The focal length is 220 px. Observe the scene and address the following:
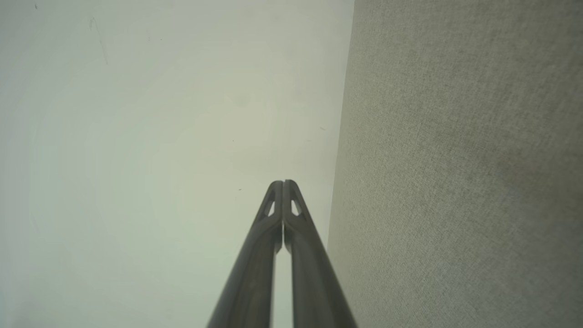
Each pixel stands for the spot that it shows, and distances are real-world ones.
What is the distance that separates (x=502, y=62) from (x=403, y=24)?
0.400 ft

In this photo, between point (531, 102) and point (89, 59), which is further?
point (89, 59)

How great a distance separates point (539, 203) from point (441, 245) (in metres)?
0.08

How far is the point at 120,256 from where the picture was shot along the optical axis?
1.884ft

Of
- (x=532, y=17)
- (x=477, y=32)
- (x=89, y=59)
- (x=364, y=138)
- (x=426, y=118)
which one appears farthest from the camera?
(x=89, y=59)

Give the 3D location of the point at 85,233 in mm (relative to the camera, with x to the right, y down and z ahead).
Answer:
(-522, 132, 545)

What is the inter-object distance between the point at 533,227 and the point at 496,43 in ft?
0.35

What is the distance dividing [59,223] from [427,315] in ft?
2.56

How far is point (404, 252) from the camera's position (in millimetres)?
222

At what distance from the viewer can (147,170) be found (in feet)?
1.62

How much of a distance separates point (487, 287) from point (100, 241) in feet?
2.45

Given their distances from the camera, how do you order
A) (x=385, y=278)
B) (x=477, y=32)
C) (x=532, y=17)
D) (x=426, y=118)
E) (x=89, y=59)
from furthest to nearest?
(x=89, y=59), (x=385, y=278), (x=426, y=118), (x=477, y=32), (x=532, y=17)

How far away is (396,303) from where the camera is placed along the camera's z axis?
9.44 inches

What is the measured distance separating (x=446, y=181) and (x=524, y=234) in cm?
6.0

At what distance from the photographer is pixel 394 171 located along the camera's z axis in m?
0.23

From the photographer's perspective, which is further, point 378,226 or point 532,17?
point 378,226

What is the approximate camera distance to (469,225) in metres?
0.15

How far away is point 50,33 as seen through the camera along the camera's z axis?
39.3 centimetres

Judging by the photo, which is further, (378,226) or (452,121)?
(378,226)

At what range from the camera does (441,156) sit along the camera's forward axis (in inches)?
6.72

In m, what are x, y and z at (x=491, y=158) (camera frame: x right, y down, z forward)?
(0.122, -0.014, 0.132)

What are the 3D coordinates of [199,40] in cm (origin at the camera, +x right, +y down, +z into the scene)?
(-18.2, -27.8, 43.4)

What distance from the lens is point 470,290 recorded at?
0.15m
